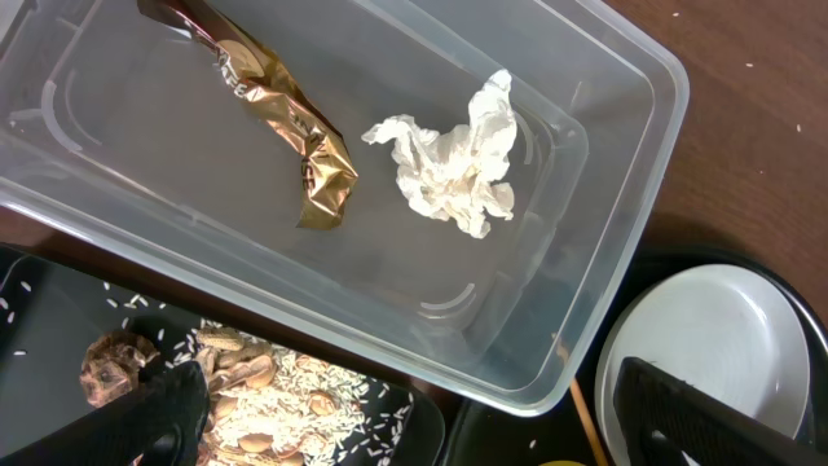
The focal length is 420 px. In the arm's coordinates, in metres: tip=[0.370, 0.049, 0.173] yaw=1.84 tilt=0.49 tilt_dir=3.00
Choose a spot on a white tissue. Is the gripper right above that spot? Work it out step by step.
White tissue: pixel (453, 162)
Where the gripper would land: (353, 283)
Offset right in the image ≈ 0.052 m
Offset up in the image ≈ 0.074 m
Image right, in the arm's axes = (cos(yaw), sin(yaw)) = (cos(1.84), sin(1.84)) = (-0.266, 0.964)
Image up, in the arm's axes = (-sin(yaw), cos(yaw)) = (-0.964, -0.266)
Move = offset right · image right + offset up · image up = 0.052 · (-0.266, 0.964) + 0.074 · (-0.964, -0.266) = (-0.085, 0.030) m
Goal = tip + move = (0.370, 0.049) + (-0.085, 0.030) = (0.285, 0.079) m
Distance to move = √((-0.085)² + 0.030²) = 0.090 m
Lined up (within 0.02 m)? 0.090 ≥ 0.02, so no
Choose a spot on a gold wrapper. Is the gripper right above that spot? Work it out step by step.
Gold wrapper: pixel (260, 79)
Where the gripper would land: (353, 283)
Offset right in the image ≈ -0.054 m
Offset up in the image ≈ 0.116 m
Image right, in the arm's axes = (cos(yaw), sin(yaw)) = (cos(1.84), sin(1.84)) = (-0.266, 0.964)
Image up, in the arm's axes = (-sin(yaw), cos(yaw)) = (-0.964, -0.266)
Move = offset right · image right + offset up · image up = -0.054 · (-0.266, 0.964) + 0.116 · (-0.964, -0.266) = (-0.097, -0.083) m
Goal = tip + move = (0.370, 0.049) + (-0.097, -0.083) = (0.273, -0.034) m
Distance to move = √((-0.097)² + (-0.083)²) = 0.128 m
Lined up (within 0.02 m)? 0.128 ≥ 0.02, so no
